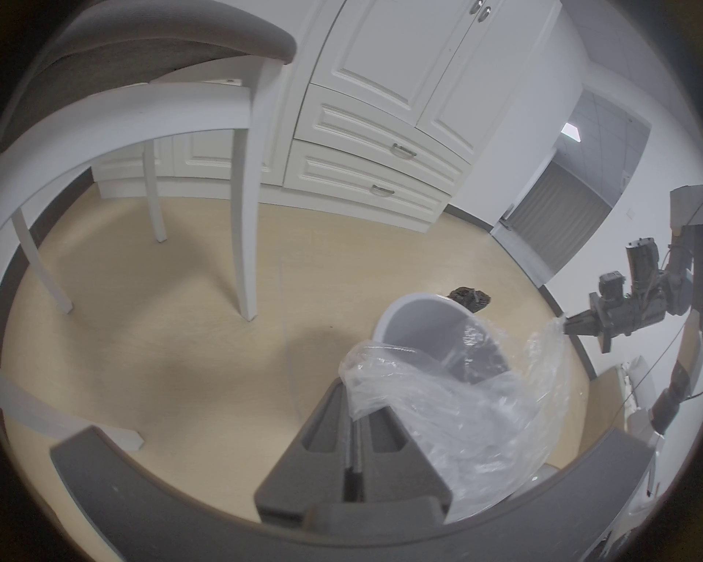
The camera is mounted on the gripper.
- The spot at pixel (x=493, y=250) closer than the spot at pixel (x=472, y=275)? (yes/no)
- no
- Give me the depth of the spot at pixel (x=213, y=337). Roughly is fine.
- roughly 31 centimetres
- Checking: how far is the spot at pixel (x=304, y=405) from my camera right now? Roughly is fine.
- roughly 30 centimetres
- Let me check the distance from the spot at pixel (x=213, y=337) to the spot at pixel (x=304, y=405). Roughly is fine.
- roughly 22 centimetres
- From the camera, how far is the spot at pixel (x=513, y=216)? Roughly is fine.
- roughly 408 centimetres
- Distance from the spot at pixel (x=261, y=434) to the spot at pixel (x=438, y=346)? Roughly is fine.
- roughly 31 centimetres
